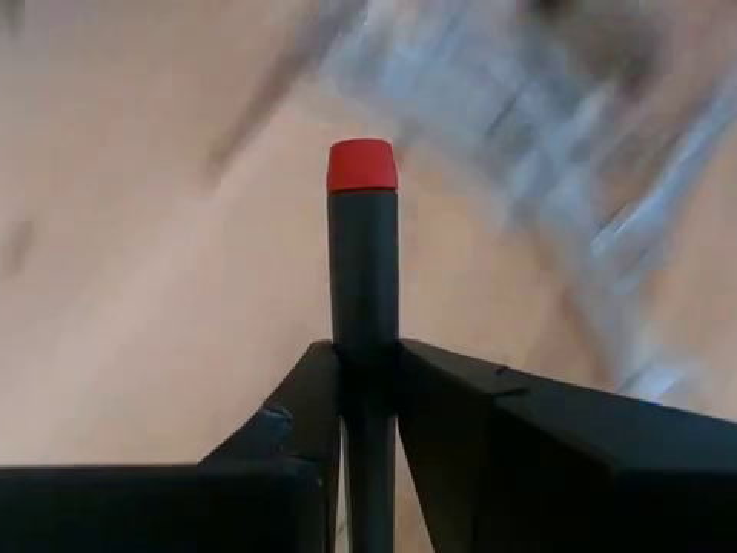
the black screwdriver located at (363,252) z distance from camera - 10 centimeters
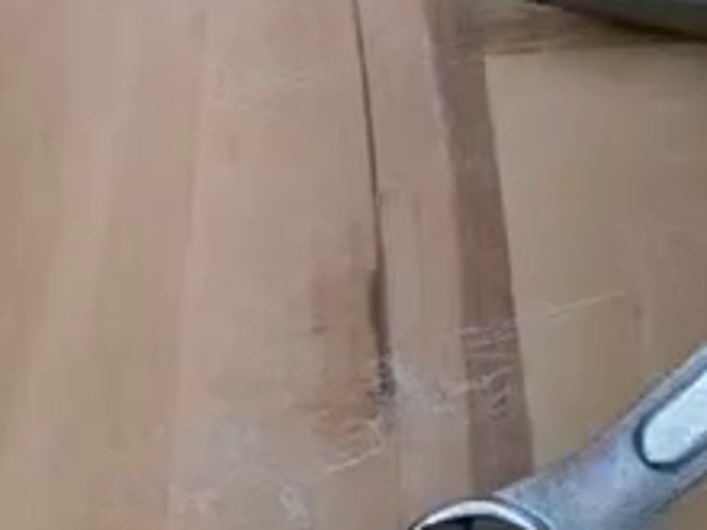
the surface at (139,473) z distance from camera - 11 centimeters
